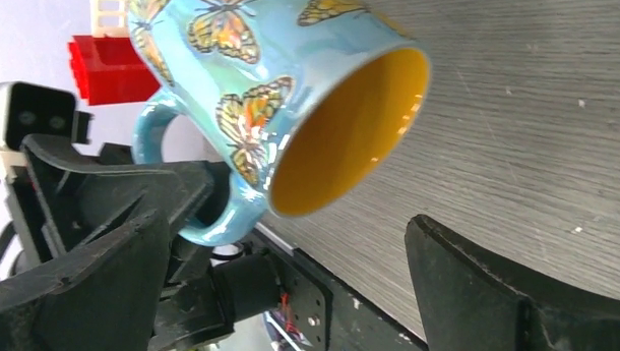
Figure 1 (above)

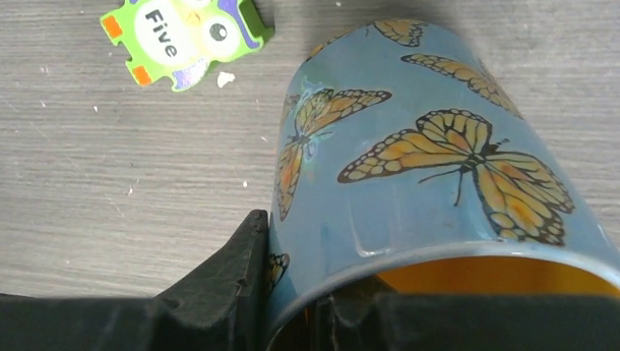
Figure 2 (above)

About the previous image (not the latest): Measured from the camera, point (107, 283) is 9.9 cm away.
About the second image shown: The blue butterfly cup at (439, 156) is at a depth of 9.0 cm.
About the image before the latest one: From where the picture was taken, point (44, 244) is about 21.1 cm away.
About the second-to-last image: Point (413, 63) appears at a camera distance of 16.3 cm.
